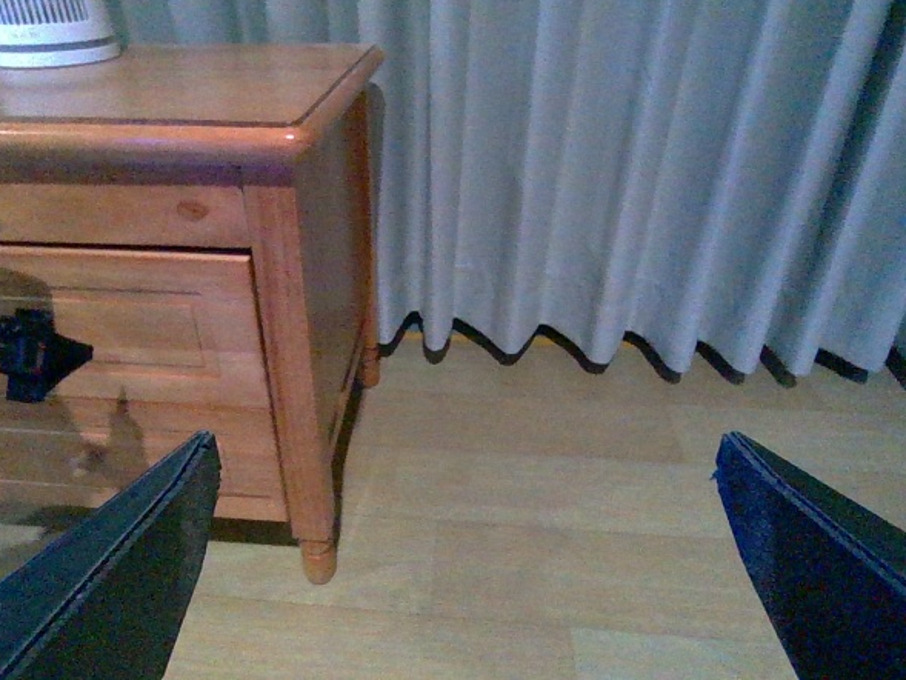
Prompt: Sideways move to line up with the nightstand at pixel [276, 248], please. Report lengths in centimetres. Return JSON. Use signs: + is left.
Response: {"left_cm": 11.3}

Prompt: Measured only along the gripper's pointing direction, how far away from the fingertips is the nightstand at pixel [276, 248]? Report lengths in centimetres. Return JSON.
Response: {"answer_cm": 35.0}

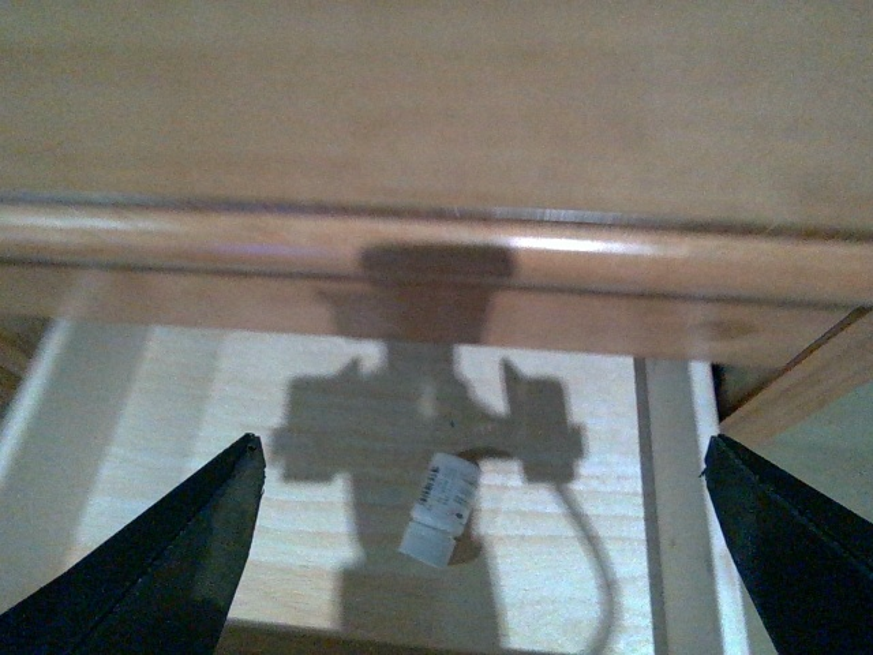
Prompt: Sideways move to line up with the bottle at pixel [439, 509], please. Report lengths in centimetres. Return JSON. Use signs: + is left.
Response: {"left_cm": 0.7}

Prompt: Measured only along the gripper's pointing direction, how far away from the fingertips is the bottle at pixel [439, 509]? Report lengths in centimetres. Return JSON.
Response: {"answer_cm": 13.9}

